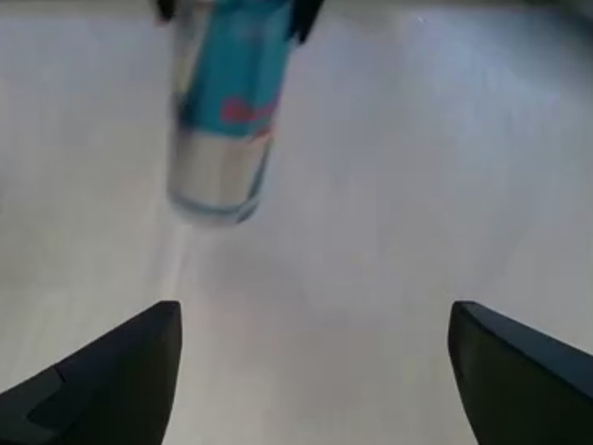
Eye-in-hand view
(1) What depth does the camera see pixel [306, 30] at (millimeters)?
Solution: approx. 216 millimeters
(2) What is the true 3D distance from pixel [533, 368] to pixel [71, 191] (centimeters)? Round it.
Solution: approx. 34 centimeters
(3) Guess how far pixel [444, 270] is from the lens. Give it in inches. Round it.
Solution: approx. 13 inches
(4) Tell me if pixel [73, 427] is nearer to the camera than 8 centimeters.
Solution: yes
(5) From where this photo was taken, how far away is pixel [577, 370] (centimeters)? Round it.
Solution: approx. 8 centimeters
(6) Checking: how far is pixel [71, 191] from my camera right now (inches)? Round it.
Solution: approx. 14 inches
